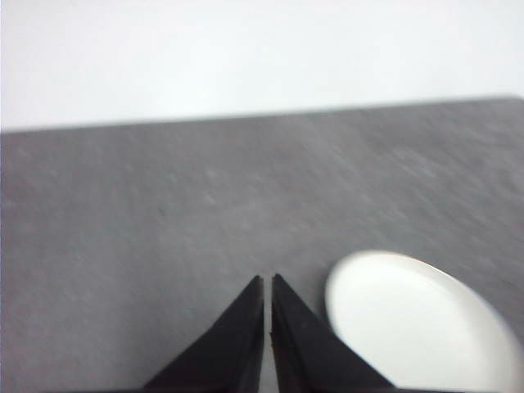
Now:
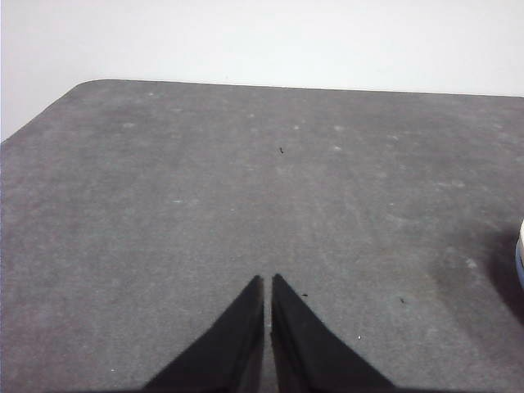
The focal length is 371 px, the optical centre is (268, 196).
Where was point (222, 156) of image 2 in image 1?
[104, 227]
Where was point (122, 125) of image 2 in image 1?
out of view
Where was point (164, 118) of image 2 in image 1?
[40, 184]
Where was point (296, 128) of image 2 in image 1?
[171, 177]
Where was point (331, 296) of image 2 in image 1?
hidden
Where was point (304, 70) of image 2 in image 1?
[174, 104]
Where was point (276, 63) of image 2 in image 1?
[145, 101]
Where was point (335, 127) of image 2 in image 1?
[205, 171]
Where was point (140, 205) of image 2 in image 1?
[35, 302]
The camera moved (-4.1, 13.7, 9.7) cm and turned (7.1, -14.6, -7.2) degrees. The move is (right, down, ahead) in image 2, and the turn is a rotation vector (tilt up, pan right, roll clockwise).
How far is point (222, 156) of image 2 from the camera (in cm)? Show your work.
Match in image 1: (104, 227)
Lens distortion: small
Without the rotation = (104, 227) rotated by (-7.1, 14.6, 7.2) degrees = (201, 256)
Shift in y = 256 − 156 = 100 px
Pixels from centre = 256 − 196 = 60 px
Depth = (focal length × move down − pixels from centre × move ahead) ÷ shift = (371 × 13.7 − 60 × 9.7) ÷ 100 = (5082.7 − 582) ÷ 100 = 4500.7 ÷ 100 = 45.0 cm
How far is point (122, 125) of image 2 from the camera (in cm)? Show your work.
Match in image 1: out of view, so can't triangulate
Depth by eye ≈ 51.3 cm
